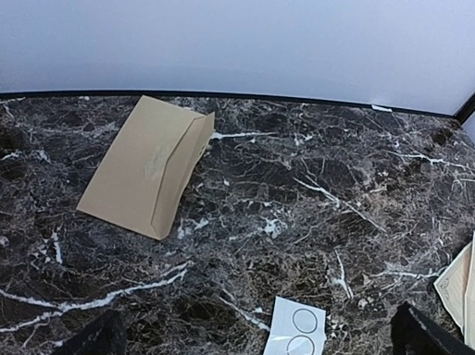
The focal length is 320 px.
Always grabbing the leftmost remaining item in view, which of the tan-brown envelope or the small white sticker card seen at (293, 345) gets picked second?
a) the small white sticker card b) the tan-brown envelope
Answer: a
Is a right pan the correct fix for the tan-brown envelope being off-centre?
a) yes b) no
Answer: b
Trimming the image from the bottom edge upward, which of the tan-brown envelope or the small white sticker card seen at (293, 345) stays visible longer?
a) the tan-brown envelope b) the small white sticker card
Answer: a
